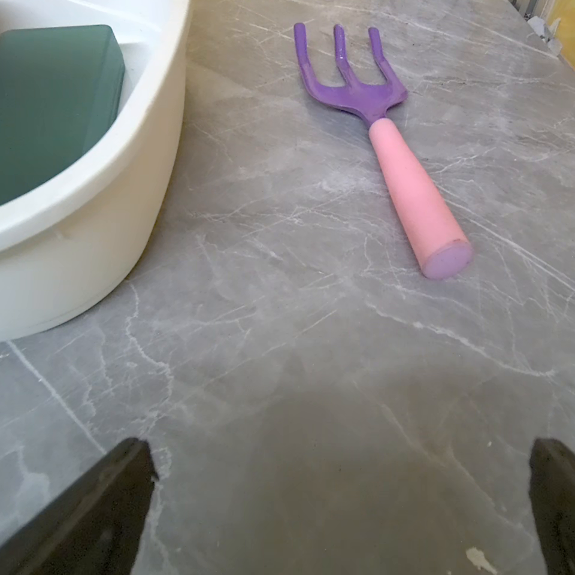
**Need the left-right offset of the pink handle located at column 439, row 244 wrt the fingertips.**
right: 50 mm

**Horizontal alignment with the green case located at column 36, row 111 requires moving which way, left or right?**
left

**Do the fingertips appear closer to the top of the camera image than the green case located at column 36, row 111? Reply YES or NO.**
NO

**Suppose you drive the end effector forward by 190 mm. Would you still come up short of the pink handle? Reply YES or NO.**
NO

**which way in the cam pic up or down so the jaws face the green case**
up

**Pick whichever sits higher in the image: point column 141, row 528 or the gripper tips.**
the gripper tips

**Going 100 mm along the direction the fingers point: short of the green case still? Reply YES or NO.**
YES

